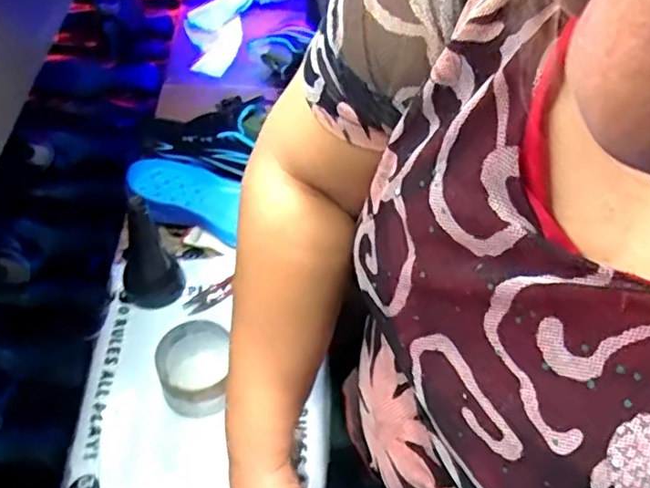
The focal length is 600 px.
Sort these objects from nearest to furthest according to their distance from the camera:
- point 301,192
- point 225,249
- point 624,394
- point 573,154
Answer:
1. point 624,394
2. point 573,154
3. point 301,192
4. point 225,249

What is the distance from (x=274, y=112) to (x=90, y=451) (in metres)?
0.397

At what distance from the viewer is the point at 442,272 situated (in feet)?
0.877

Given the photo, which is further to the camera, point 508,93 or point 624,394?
point 508,93

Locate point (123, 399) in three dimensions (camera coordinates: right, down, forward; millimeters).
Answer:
(-209, 161, 627)

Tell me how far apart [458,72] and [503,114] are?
0.030 metres

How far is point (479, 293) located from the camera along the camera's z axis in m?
0.252

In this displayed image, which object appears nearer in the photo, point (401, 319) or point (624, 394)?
point (624, 394)

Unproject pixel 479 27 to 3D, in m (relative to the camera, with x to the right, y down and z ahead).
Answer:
(0.062, -0.087, 0.240)

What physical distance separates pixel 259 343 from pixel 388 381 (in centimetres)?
9.4

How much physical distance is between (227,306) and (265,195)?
33.8 cm

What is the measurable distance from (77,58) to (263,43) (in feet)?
1.064

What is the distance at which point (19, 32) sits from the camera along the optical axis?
425 mm

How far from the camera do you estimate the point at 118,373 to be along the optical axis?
2.124 feet

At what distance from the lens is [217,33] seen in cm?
115.3

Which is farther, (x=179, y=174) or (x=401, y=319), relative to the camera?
(x=179, y=174)

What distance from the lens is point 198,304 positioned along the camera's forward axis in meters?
0.717

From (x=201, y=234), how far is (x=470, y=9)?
0.584 meters

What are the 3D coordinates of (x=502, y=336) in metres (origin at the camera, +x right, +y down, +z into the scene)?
(0.074, 0.038, 0.247)

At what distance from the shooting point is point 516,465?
0.246 meters

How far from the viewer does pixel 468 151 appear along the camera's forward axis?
25.4 cm

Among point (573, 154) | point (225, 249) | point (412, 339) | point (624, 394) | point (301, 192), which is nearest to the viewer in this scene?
point (624, 394)

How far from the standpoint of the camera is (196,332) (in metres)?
0.636
